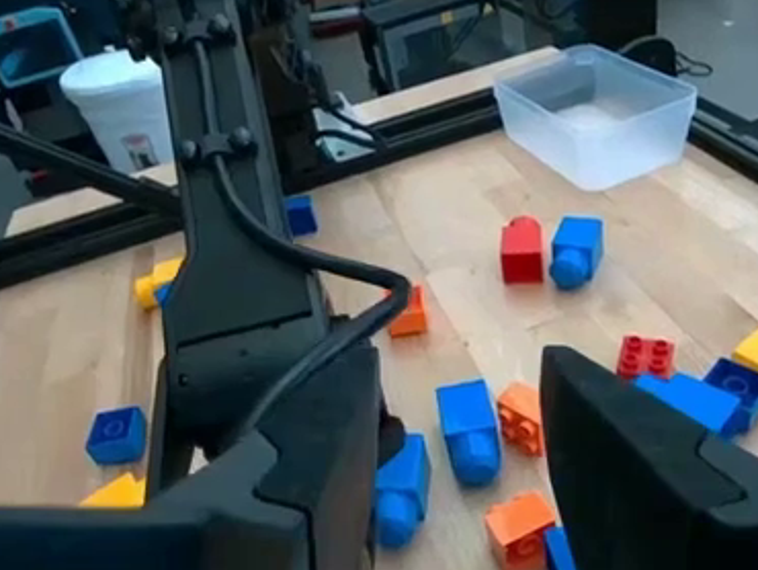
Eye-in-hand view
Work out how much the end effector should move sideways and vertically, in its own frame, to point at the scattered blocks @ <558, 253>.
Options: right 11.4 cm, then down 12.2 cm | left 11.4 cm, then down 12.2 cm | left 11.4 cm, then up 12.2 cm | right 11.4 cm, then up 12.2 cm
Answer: right 11.4 cm, then down 12.2 cm
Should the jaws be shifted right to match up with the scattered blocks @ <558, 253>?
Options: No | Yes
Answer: Yes
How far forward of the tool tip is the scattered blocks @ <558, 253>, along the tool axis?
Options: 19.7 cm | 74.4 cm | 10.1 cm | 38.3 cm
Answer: 38.3 cm
